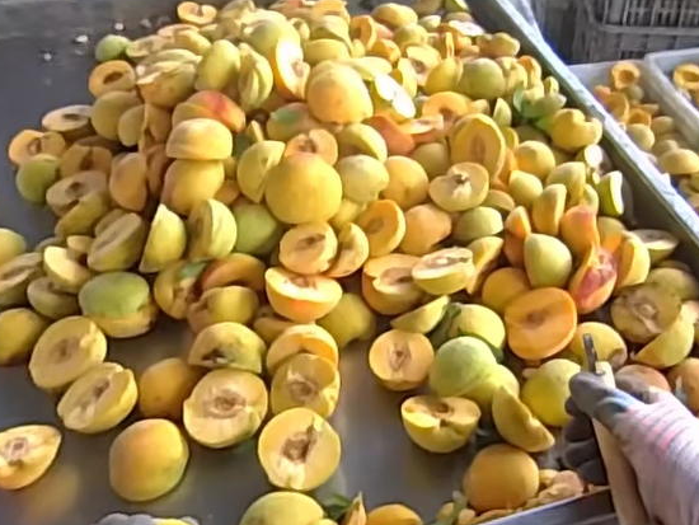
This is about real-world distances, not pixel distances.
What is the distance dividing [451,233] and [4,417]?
0.45 m

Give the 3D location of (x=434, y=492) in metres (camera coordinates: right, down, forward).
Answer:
(0.076, 0.191, 0.623)

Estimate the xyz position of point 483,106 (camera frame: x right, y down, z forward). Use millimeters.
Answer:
(184, -212, 941)

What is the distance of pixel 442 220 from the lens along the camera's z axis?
757 mm

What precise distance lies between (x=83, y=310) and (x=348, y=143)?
12.20 inches

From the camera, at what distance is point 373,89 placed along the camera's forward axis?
0.88 m

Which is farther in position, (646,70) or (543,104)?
(646,70)

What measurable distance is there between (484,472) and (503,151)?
1.217 ft

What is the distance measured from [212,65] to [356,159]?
0.21m

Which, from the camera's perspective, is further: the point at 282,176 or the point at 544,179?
the point at 544,179

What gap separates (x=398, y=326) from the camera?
70.4 cm

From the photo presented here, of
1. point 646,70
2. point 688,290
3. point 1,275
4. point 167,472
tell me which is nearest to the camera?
point 167,472

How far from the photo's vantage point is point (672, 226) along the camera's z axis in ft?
2.48

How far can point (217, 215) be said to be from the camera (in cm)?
71.8

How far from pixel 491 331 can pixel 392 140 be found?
27.9 cm

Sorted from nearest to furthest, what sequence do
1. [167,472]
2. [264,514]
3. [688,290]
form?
[264,514], [167,472], [688,290]

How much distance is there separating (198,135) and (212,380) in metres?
0.25

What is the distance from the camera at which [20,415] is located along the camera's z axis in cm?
72.7

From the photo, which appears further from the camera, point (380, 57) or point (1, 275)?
point (380, 57)

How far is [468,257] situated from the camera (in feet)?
2.30

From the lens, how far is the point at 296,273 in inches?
28.41

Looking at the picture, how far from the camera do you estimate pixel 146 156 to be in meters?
0.82

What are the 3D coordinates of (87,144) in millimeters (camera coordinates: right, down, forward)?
(-333, -159, 994)
